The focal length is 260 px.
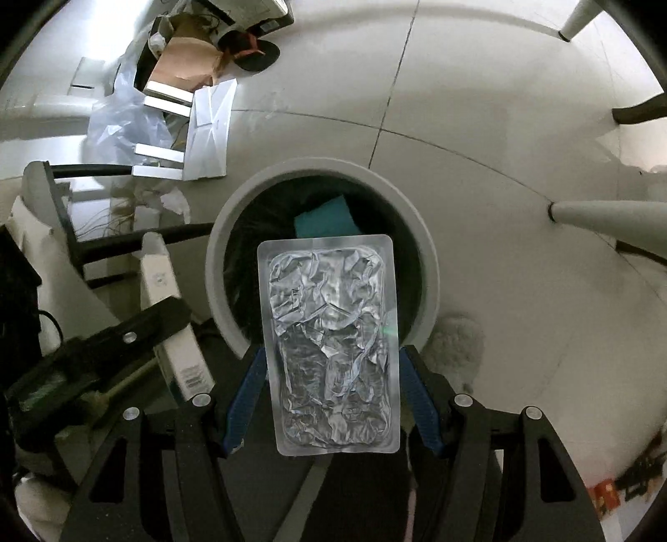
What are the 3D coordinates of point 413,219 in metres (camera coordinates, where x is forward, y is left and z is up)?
(0.197, -0.067, 0.050)

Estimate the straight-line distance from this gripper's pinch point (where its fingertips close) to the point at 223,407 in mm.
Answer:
66

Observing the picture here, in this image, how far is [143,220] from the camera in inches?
23.39

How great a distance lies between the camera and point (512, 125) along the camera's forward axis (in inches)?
12.60

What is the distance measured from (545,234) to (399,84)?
0.390m

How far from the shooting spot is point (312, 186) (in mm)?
263

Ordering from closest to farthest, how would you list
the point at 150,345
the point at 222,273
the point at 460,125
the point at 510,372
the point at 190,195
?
the point at 150,345 → the point at 222,273 → the point at 460,125 → the point at 510,372 → the point at 190,195

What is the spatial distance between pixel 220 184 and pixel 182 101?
0.257 metres

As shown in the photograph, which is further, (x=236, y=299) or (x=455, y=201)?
(x=455, y=201)

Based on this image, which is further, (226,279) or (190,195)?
(190,195)

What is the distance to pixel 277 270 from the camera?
0.126 metres

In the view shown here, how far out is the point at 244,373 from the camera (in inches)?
3.72

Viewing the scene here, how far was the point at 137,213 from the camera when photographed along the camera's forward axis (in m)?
0.594

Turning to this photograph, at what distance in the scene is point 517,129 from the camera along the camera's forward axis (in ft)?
1.046

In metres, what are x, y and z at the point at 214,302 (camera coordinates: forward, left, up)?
(0.272, 0.131, -0.023)

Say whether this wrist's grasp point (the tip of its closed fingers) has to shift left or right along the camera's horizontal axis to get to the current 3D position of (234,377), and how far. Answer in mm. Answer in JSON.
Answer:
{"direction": "left", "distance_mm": 39}

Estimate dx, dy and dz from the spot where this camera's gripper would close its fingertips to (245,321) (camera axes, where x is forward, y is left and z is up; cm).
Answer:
(17.1, 10.4, -1.1)

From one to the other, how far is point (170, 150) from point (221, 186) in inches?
6.49

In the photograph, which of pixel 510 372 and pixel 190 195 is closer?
pixel 510 372

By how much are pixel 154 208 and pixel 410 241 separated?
0.686 metres

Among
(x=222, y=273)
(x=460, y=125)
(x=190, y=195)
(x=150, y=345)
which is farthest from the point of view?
(x=190, y=195)

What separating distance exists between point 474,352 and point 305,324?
45.1 centimetres

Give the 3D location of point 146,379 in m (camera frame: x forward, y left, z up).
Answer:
(0.392, 0.367, -0.194)

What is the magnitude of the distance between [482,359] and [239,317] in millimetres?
453

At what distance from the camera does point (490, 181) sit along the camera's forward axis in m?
0.365

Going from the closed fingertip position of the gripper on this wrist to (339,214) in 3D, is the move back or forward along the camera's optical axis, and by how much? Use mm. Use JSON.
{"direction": "forward", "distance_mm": 158}

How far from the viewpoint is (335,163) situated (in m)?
0.197
